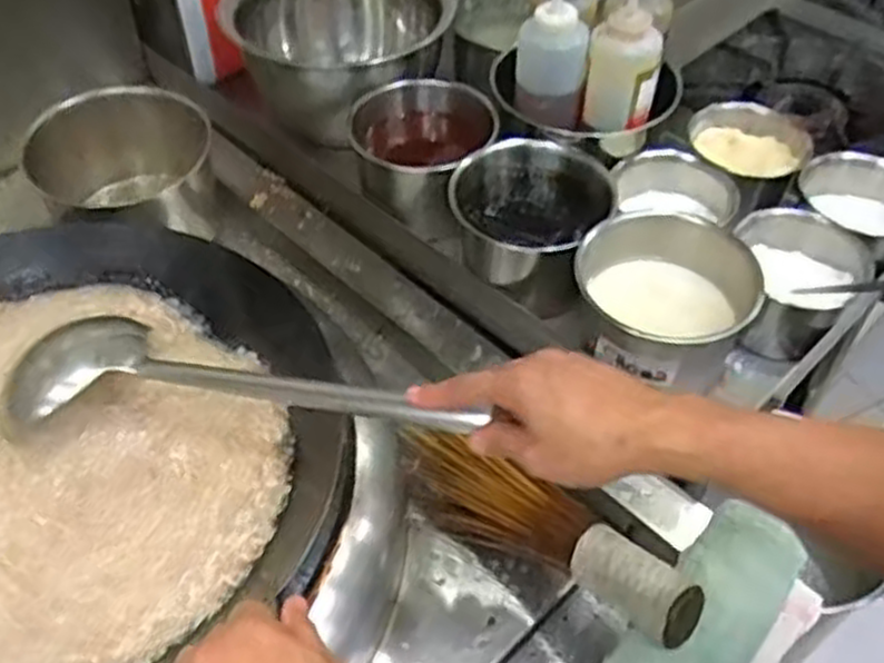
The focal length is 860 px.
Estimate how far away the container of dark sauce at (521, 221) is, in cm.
83.1
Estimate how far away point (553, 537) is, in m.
0.69
